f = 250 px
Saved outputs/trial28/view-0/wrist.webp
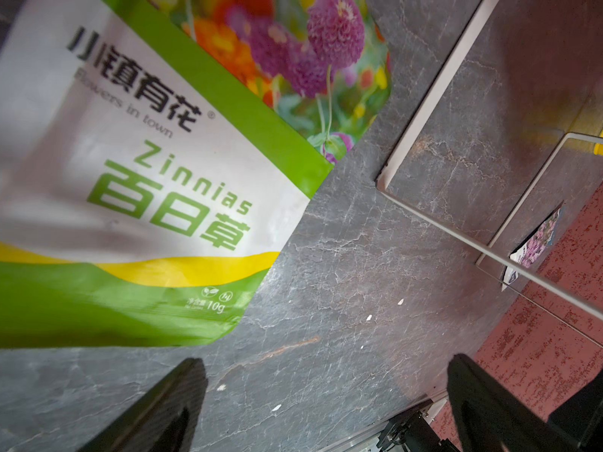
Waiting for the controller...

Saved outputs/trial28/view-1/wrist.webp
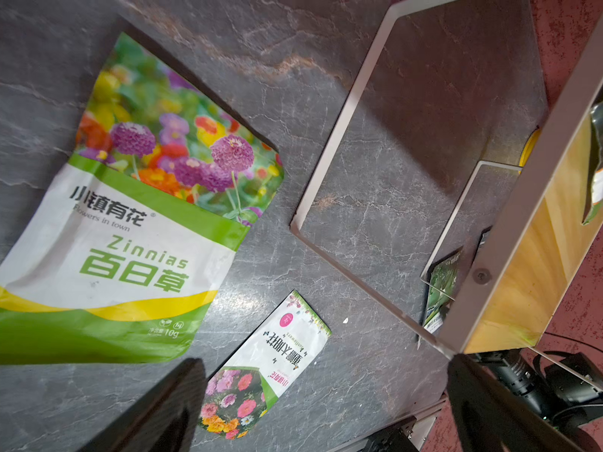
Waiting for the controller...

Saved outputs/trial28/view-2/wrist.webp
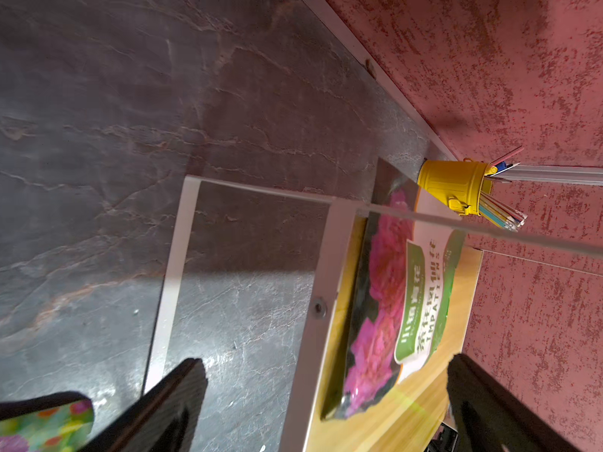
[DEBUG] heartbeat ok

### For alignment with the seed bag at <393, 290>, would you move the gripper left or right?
right

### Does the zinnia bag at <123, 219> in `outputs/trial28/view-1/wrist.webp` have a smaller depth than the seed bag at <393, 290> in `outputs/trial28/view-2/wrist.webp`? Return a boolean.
false

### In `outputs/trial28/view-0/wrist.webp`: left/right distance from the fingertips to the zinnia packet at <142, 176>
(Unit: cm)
left by 6.5 cm

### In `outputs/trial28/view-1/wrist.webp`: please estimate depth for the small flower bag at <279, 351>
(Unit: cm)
27.9 cm

